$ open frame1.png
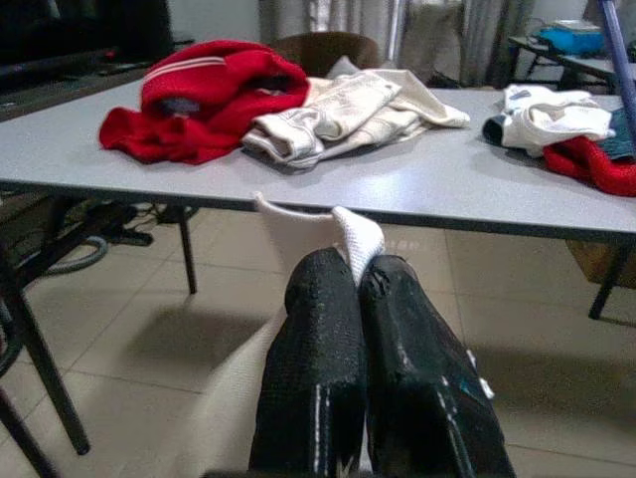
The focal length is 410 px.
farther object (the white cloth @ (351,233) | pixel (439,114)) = Pixel (439,114)
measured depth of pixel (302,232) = 118 millimeters
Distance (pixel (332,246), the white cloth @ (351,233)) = 5 millimeters
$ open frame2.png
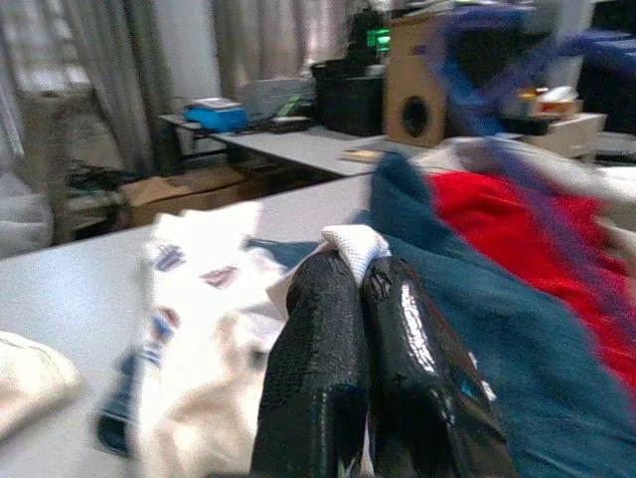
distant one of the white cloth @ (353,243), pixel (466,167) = Pixel (466,167)
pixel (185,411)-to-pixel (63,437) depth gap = 78 millimeters
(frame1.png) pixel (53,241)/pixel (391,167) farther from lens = Pixel (53,241)
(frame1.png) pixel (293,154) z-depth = 465 millimeters
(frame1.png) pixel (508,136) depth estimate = 555 millimeters
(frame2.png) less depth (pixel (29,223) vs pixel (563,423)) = Pixel (563,423)
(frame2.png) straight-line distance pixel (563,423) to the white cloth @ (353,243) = 165 millimeters
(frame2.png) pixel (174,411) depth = 210 millimeters
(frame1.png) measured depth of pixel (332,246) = 93 millimeters
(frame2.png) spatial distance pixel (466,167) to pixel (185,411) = 347 millimeters
